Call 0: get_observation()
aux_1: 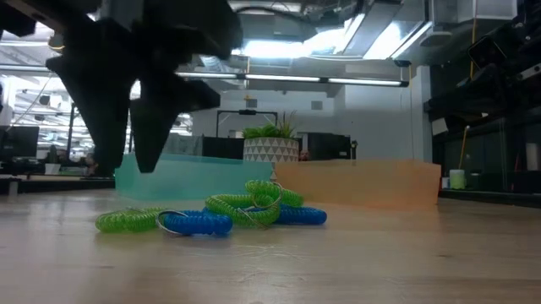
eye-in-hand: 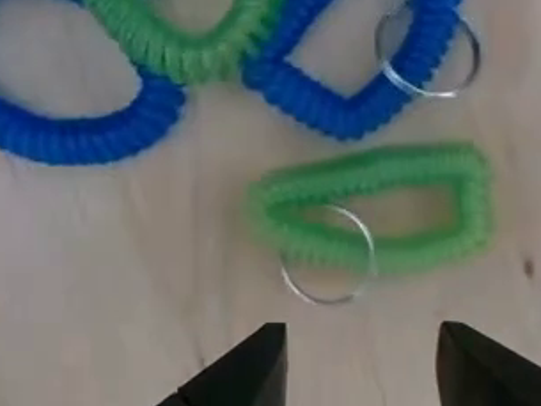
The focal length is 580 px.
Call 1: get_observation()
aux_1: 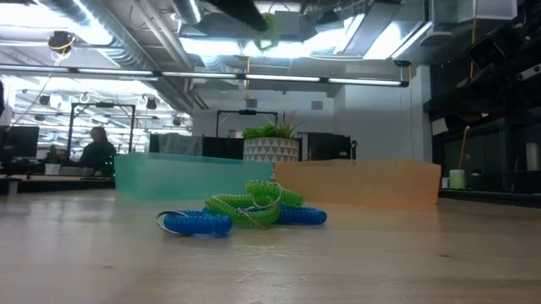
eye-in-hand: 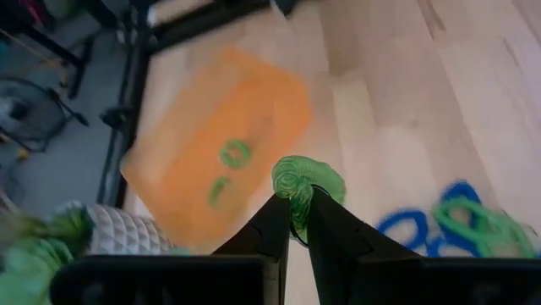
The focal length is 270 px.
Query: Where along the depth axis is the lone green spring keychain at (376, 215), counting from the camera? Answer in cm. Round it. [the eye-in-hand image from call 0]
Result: 14
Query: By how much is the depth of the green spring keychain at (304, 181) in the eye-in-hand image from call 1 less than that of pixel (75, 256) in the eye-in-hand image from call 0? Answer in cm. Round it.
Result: 3
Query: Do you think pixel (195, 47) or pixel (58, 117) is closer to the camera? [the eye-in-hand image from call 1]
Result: pixel (195, 47)
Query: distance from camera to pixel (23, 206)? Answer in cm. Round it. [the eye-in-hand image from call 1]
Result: 205
